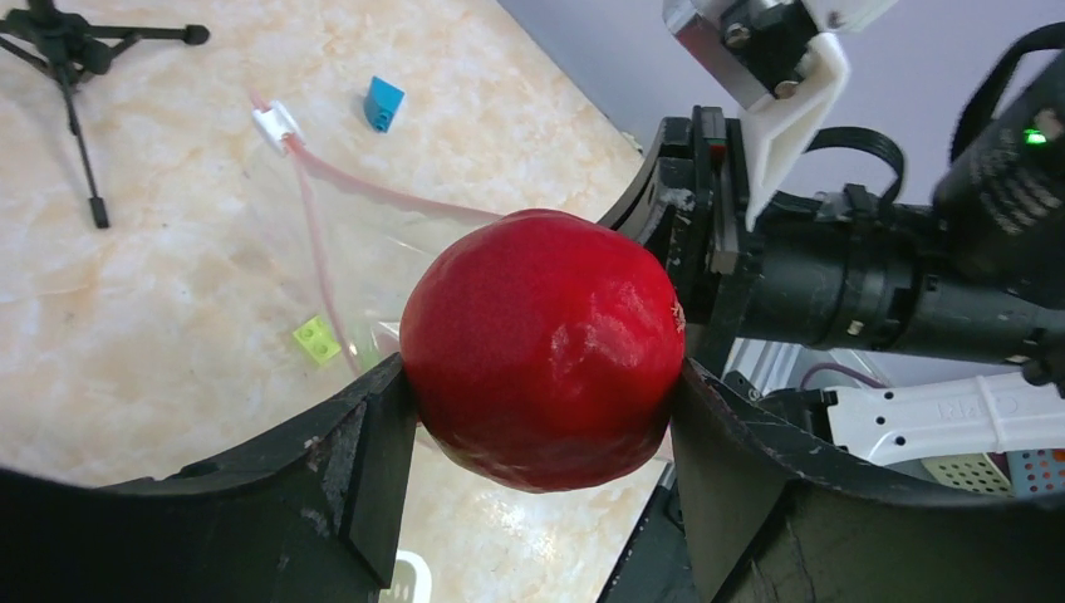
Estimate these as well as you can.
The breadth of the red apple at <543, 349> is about 0.065 metres.
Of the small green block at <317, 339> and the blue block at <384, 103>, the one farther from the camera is the blue block.
